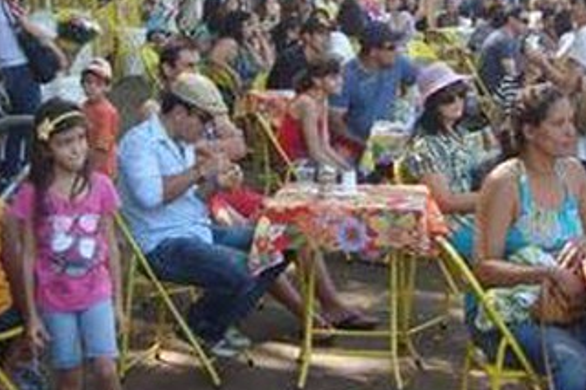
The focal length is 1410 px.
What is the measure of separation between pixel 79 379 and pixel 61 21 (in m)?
9.81

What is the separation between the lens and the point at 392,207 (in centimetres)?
579

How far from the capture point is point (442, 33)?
15596 mm

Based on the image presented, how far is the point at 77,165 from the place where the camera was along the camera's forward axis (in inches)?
195

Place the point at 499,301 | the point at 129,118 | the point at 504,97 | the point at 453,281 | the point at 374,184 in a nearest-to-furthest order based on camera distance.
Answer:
the point at 499,301 < the point at 453,281 < the point at 374,184 < the point at 504,97 < the point at 129,118

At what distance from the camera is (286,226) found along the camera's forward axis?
5.90 m

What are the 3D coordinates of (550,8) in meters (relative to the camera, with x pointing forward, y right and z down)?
(14.05, 2.59, -1.88)

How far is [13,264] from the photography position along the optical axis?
483 centimetres

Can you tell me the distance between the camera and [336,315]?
6.83 m

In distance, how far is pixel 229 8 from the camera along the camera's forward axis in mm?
12869

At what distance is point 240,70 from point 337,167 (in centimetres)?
395

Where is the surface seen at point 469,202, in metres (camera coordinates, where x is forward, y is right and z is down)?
(6.36, 0.80, 0.03)

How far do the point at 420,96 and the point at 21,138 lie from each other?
9.24ft

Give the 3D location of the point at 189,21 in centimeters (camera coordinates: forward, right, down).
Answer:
(1922, -139, -235)

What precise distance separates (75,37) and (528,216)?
9.44 metres

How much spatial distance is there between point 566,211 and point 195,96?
193 cm

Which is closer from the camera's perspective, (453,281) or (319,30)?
(453,281)

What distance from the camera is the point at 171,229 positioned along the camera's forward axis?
6.20 metres

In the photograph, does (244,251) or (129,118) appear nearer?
(244,251)

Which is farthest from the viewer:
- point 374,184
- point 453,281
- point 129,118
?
point 129,118

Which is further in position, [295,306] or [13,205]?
[295,306]

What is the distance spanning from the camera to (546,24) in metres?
13.2

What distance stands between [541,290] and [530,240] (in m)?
0.26
